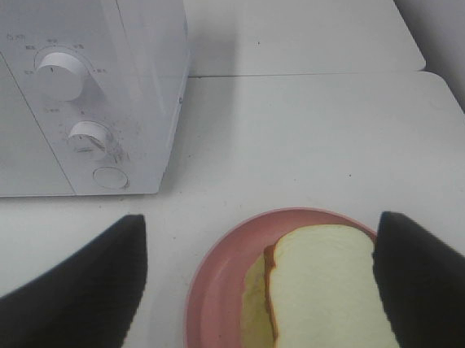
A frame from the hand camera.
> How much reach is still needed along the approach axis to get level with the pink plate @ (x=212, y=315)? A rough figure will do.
18 centimeters.
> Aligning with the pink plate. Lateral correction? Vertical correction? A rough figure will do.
4 centimeters left and 21 centimeters down.
